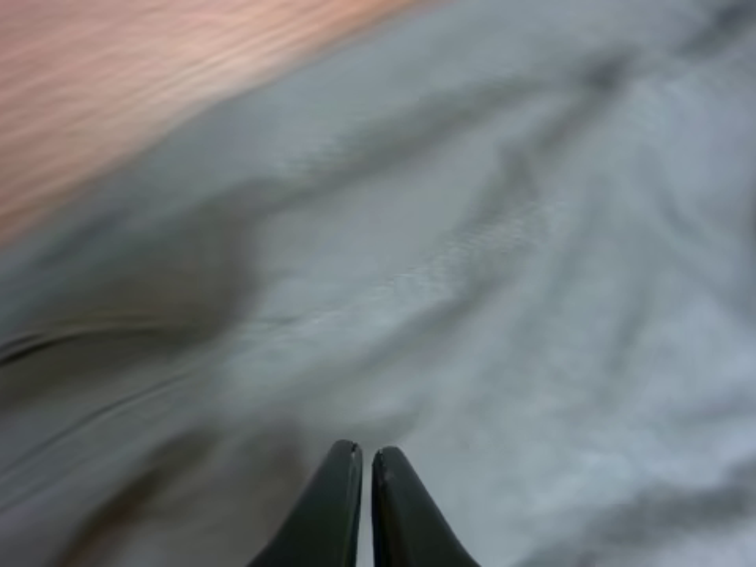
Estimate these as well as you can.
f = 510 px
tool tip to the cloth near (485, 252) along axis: 0.108 m
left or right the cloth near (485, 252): Right
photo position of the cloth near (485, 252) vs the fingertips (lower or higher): Higher
